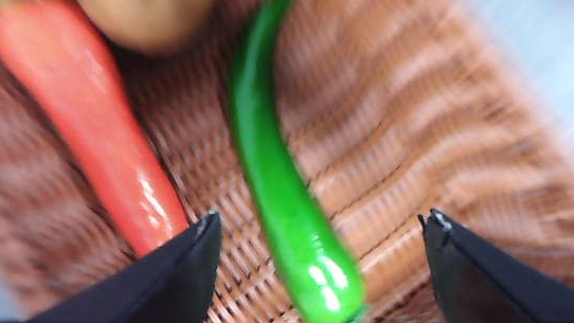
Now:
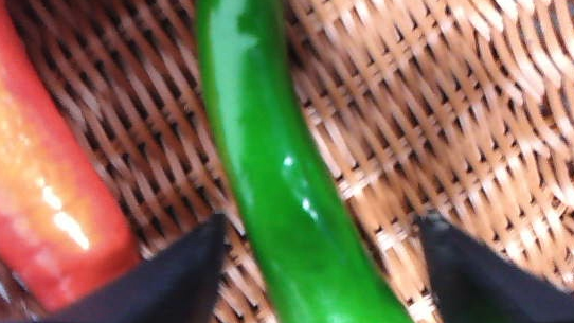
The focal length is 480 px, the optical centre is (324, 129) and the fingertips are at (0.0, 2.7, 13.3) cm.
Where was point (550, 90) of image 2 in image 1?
[427, 126]
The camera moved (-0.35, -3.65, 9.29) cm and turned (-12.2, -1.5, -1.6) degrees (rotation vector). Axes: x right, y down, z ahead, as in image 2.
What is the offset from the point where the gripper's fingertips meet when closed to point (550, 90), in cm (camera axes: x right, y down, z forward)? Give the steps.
In image 1: (427, 126)
Lens distortion: small
With the camera's turn undone = (427, 126) rotated by (12.2, 1.5, 1.6) degrees = (444, 25)
Disparity in x = 444 - 550 = -106 px
Pixels from centre = 444 - 324 = 120 px
Depth = (focal length * move right - pixels from centre * move ahead) / disparity = (480 * (-0.35) - 120 * 9.29) / (-106) = (-168 - 1114.8) / (-106) = -1282.8 / (-106) = 12.1 cm
Right of the camera = (x - centre x) * depth / focal length = (550 - 324) * 12.1 / 480 = 5.7 cm
Down from the camera = (y - centre y) * depth / focal length = (90 - 129) * 12.1 / 480 = -1.0 cm
Offset = (right, down, depth) - fingertips = (5.7, -1.0, 12.1) - (0.0, 2.7, 13.3) = (5.7, -3.7, -1.2) cm
Between the fingers? no
